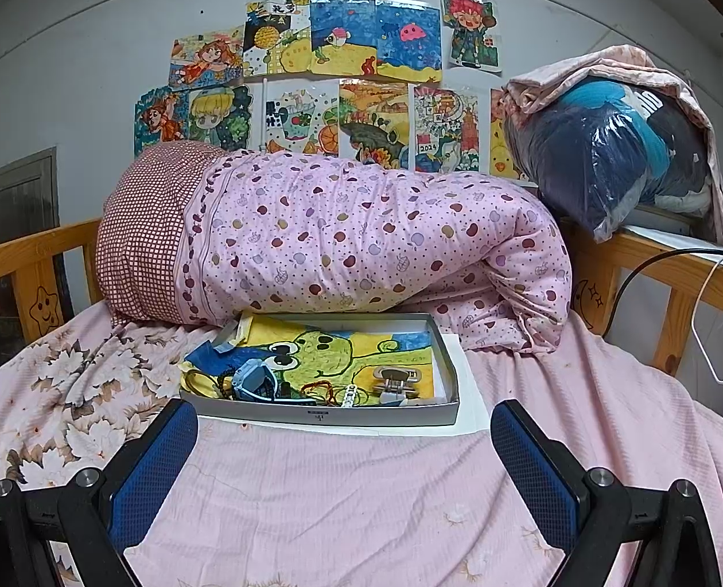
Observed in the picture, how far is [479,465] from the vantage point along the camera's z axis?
12.28 inches

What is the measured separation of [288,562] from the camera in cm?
21.5

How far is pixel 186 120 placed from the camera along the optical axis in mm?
1091

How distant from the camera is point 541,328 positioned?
51.4 cm

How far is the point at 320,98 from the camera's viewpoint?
3.692 ft

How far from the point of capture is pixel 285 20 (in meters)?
1.005

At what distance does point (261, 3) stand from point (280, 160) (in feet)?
2.953

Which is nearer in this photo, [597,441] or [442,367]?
[597,441]

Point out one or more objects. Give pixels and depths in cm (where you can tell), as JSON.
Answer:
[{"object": "blue watch", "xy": [253, 383], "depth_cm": 43.8}, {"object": "shallow grey box", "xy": [327, 415], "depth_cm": 38.3}, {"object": "metal hair clip", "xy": [396, 383], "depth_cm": 42.0}, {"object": "black cable", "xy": [638, 269]}, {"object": "white chain", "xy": [349, 396]}, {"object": "white cable", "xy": [694, 332]}]

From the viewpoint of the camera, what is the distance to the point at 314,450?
1.155 ft

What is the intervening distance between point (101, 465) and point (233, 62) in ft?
4.306

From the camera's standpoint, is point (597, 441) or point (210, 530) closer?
point (210, 530)

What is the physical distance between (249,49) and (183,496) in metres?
1.364

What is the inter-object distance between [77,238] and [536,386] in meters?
0.935

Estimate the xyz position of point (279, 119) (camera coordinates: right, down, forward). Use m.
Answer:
(-0.286, -0.627, 1.135)

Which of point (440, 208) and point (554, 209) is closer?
point (440, 208)

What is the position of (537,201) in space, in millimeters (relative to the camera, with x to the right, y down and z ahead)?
(327, -171, 582)

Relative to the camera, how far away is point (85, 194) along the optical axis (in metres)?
1.114
